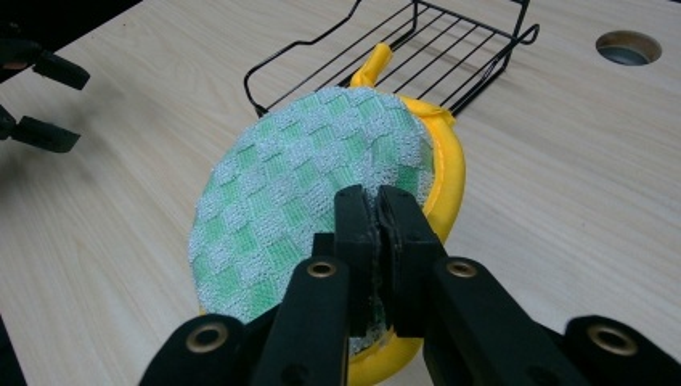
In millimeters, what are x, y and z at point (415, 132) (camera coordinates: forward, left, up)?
(117, -25, 20)

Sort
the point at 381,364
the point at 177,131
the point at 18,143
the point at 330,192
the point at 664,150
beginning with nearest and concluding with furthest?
the point at 381,364 < the point at 330,192 < the point at 664,150 < the point at 177,131 < the point at 18,143

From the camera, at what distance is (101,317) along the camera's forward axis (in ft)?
0.816

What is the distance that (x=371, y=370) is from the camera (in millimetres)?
89

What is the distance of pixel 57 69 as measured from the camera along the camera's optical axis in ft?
1.127

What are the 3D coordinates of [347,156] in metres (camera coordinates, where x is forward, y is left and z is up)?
(0.116, -0.003, 0.012)

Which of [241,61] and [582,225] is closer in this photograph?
[582,225]

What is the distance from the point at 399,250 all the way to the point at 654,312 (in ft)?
0.706

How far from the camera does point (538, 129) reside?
27.8 cm

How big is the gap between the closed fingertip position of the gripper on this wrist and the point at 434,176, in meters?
0.032

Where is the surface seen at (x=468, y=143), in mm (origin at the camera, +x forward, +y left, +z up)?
(281, -103, 39)

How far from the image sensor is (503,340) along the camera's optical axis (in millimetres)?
52

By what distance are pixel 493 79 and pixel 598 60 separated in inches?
3.67

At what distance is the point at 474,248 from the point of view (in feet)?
0.769

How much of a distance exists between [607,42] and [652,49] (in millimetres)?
34

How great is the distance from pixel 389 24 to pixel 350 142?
1.029 ft

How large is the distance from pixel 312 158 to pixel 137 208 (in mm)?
243

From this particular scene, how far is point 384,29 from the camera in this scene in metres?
0.377

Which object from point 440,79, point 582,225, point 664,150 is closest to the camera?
point 582,225

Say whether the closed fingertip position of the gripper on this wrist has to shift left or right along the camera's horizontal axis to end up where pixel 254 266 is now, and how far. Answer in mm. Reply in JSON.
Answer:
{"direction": "left", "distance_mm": 34}

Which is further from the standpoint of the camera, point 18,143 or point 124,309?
point 18,143

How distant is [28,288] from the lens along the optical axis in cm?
27.1

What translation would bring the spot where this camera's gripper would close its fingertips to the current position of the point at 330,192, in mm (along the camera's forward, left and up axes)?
(-3, 12, 7)

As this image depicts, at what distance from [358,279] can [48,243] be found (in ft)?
1.084

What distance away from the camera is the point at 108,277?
0.266 metres

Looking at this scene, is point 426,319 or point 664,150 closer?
point 426,319

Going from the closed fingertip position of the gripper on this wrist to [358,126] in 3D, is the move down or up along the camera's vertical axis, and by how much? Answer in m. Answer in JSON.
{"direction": "up", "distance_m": 0.030}
